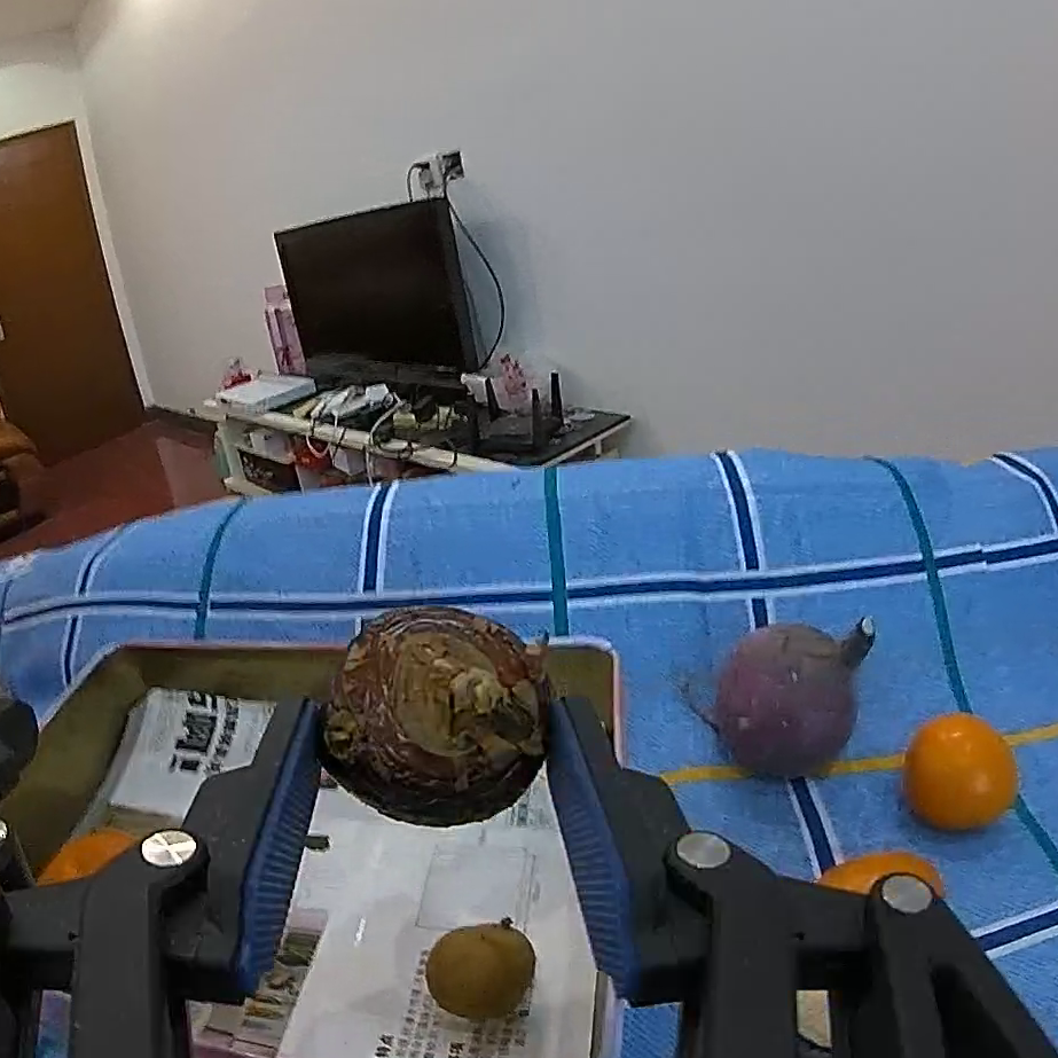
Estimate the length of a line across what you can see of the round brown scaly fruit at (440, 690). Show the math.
Real span ≈ 3.8 cm
Opposite edges: (421, 826), (452, 609)
Span in the image = sqrt((452 - 421)^2 + (826 - 609)^2) = 219 px
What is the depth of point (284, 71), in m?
1.92
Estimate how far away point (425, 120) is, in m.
1.60
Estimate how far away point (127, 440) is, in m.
3.93
